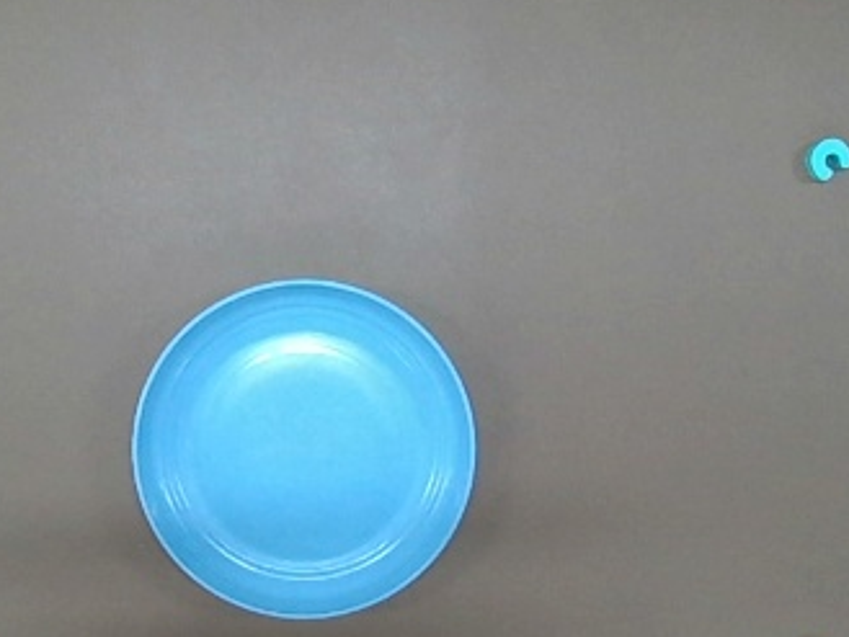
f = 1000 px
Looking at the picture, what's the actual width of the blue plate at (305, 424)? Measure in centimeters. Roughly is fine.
Around 20 cm, I'd say.
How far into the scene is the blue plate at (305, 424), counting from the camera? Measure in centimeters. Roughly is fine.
About 60 cm from the camera.
